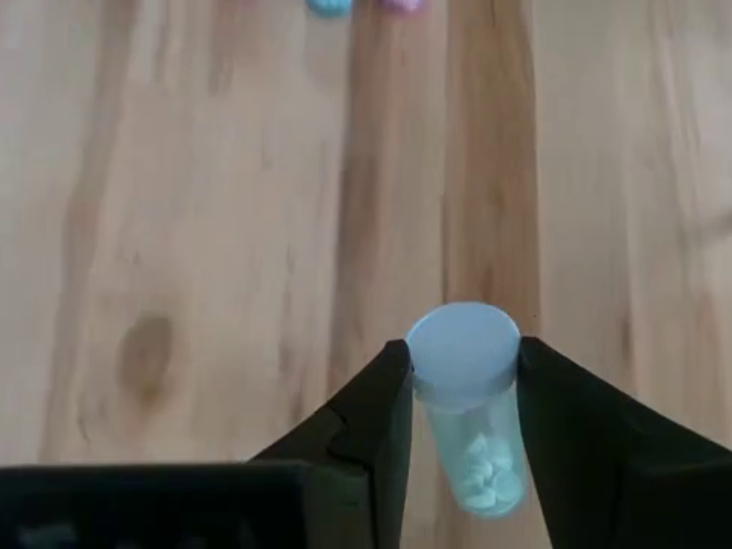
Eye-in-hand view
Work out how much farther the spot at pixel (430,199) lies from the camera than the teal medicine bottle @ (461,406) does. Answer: around 110 mm
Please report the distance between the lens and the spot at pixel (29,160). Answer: around 199 mm
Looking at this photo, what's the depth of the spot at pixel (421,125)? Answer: around 216 mm
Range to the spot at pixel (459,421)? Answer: around 104 mm
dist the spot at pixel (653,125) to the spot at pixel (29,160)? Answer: around 269 mm
